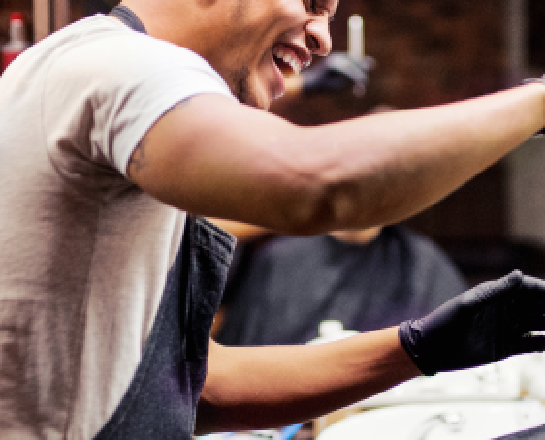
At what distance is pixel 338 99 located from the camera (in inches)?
113

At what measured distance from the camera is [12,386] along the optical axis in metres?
1.23

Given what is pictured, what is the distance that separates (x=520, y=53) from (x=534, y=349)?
1384 millimetres

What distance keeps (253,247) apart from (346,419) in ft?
1.80

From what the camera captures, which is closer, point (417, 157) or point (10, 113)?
point (417, 157)

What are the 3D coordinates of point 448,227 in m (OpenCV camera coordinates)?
(0.42, 0.02, 2.79)

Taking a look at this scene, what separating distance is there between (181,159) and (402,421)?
4.79ft

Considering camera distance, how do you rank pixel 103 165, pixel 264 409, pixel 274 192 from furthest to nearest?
pixel 264 409 → pixel 103 165 → pixel 274 192

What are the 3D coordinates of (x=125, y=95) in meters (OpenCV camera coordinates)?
(-0.13, -0.11, 1.09)

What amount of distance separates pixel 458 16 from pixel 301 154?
1991 millimetres

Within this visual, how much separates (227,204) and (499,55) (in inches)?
77.8

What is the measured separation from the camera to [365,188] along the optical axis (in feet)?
3.34

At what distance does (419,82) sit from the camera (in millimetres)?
2893

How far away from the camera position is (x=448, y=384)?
251 cm

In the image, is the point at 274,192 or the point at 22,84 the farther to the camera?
the point at 22,84

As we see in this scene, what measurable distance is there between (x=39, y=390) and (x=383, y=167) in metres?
0.45

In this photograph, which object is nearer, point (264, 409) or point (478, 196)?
point (264, 409)

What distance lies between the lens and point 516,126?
3.57 ft

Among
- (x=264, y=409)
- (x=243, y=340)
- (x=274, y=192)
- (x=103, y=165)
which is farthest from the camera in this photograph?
(x=243, y=340)

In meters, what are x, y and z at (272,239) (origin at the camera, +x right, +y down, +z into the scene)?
(0.00, 0.05, 2.77)

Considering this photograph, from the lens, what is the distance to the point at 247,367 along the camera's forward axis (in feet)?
5.29

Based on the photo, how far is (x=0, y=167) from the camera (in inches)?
48.3

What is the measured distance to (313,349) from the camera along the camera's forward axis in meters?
1.61
